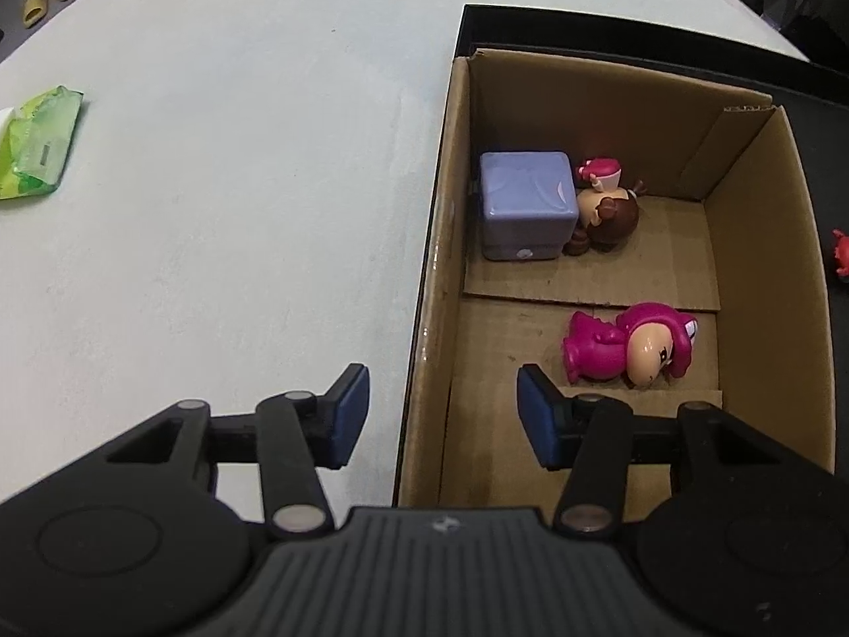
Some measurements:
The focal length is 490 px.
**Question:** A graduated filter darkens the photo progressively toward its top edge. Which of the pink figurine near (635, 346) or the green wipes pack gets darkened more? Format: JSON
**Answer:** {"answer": "the green wipes pack"}

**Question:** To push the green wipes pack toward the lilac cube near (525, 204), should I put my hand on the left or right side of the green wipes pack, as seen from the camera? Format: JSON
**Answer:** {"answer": "left"}

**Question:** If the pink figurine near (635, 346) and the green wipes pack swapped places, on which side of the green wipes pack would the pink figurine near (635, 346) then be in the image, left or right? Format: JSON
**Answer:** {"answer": "left"}

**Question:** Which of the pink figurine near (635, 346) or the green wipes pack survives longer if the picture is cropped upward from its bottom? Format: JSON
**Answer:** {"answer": "the green wipes pack"}

